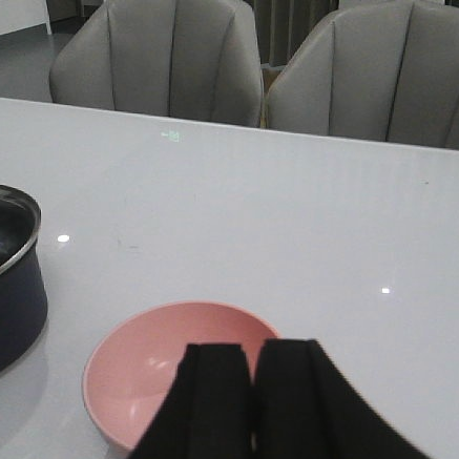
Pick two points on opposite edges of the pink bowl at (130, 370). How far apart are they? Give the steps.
Real span ≈ 13.1 cm
Edges: (87, 410), (246, 311)
Apparent span = √((246 − 87)² + (410 − 311)²) = 187 px
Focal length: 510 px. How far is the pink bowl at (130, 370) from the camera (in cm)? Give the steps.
Depth = focal length × real span / apparent span = 510 × 13.1 / 187 = 35.7 cm
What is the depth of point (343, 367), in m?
0.414
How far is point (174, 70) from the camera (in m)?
1.130
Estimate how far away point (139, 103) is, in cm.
115.3
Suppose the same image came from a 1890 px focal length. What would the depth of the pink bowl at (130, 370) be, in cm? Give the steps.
Depth = focal length × real span / apparent span = 1890 × 13.1 / 187 = 132.4 cm
